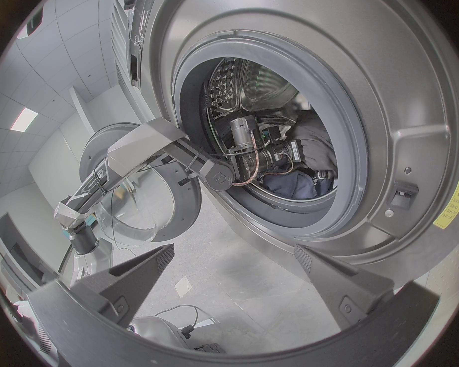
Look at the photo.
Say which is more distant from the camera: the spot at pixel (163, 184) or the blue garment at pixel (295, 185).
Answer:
The spot at pixel (163, 184).
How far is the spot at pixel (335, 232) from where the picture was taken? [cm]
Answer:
12.1 centimeters.
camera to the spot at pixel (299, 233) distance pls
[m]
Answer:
About 0.186 meters.
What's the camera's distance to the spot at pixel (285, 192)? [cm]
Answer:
30.9 centimeters.
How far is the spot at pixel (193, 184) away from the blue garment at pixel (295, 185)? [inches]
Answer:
Best guess: 10.6 inches.
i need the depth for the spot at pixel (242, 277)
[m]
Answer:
That's 0.464 meters.
